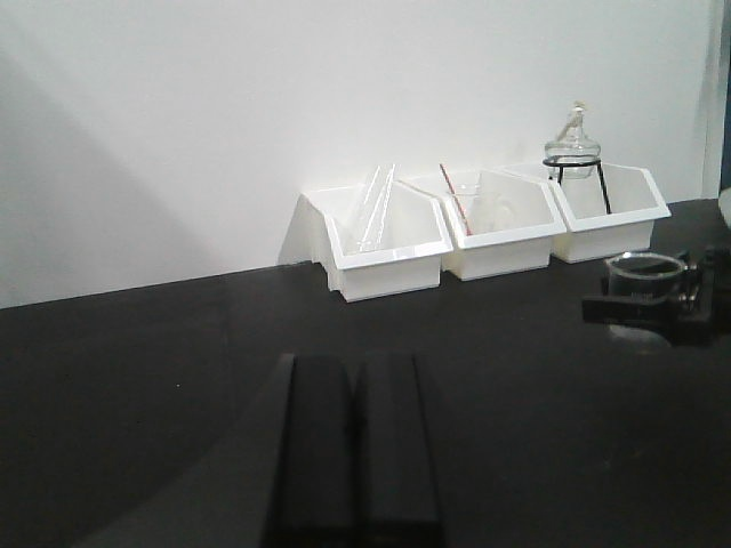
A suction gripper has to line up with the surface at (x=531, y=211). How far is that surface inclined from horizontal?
79°.
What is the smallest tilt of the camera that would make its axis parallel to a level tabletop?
19°.
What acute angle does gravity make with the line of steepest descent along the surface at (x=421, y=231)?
12°.
